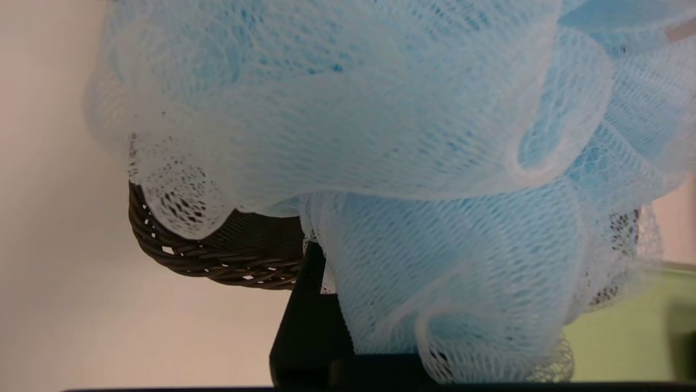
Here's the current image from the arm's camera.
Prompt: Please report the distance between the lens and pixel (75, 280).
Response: 0.269 metres.

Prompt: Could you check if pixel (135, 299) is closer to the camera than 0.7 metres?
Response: yes

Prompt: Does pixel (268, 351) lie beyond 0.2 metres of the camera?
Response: yes

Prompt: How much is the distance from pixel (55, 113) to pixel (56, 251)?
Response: It's about 0.112 metres.

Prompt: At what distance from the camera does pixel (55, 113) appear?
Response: That's 0.283 metres.

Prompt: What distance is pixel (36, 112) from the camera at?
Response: About 0.281 metres.

